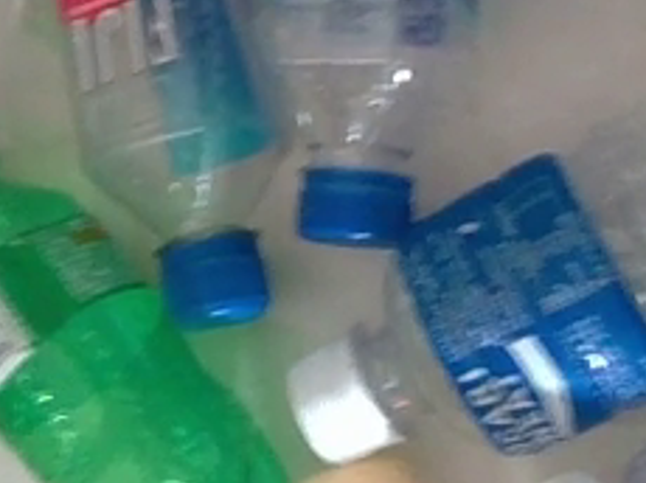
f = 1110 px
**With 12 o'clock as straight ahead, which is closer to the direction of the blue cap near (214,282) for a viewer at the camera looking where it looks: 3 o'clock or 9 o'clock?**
9 o'clock

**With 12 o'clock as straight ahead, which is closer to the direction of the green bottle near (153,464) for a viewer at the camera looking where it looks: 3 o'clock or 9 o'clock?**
9 o'clock

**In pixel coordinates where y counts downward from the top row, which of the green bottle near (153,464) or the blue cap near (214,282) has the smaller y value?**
The blue cap

